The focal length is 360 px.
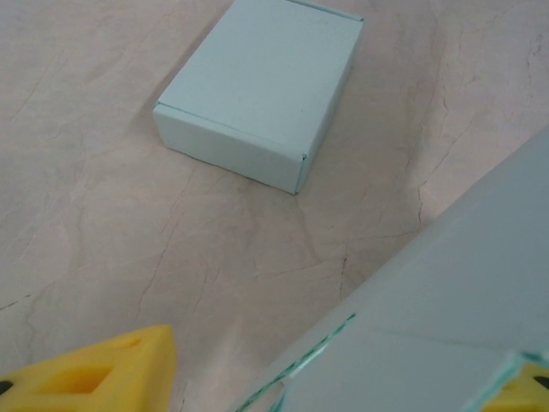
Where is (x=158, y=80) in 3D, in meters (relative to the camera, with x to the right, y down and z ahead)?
(-0.096, -0.103, 0.289)

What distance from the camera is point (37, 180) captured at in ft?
0.775

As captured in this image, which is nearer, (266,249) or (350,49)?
(266,249)

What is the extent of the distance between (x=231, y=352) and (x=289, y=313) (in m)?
0.040

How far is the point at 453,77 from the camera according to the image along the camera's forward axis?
322 millimetres

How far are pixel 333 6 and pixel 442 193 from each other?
22.5 cm

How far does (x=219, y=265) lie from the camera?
21.9 cm

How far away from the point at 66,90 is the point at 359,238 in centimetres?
25.2

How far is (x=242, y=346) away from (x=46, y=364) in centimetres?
14.0

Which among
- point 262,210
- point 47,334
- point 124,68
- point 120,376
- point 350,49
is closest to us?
point 120,376

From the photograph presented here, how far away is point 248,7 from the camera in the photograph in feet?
0.907

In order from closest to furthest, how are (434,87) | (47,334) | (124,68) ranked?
(47,334) < (124,68) < (434,87)

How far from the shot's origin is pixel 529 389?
0.197 ft

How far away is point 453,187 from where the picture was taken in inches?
10.36

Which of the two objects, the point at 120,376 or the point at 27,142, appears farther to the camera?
the point at 27,142

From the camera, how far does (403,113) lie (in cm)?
29.5

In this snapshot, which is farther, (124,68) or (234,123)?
(124,68)

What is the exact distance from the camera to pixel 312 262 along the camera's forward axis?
225mm

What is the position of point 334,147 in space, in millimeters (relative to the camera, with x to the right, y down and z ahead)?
(46, -45, 271)

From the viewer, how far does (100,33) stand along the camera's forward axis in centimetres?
31.1

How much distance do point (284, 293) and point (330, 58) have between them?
169 millimetres

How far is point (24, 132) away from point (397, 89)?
0.297 m

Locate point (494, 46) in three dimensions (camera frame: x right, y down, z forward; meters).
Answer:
(0.215, -0.156, 0.349)
